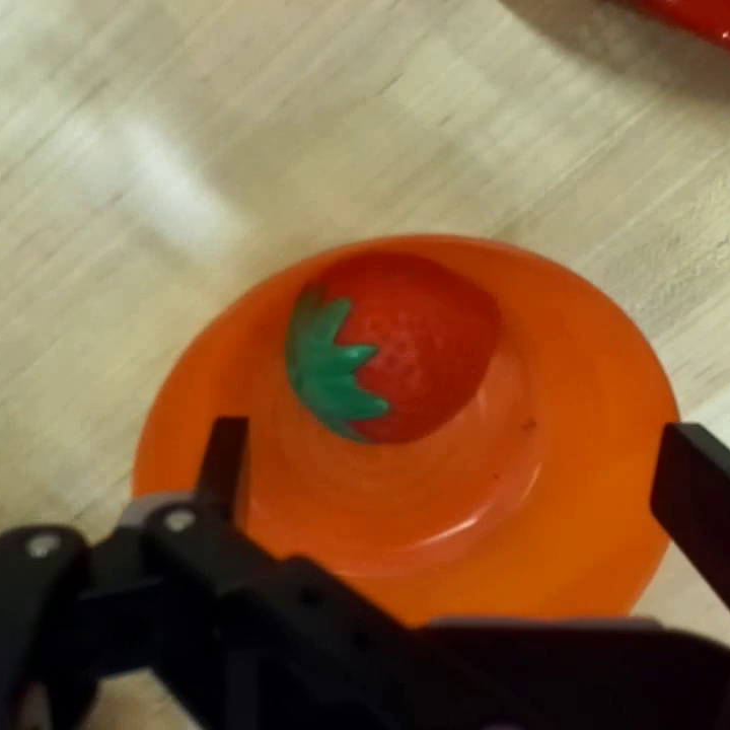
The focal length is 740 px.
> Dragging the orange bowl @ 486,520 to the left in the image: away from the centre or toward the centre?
toward the centre
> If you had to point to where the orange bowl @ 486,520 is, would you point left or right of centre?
right
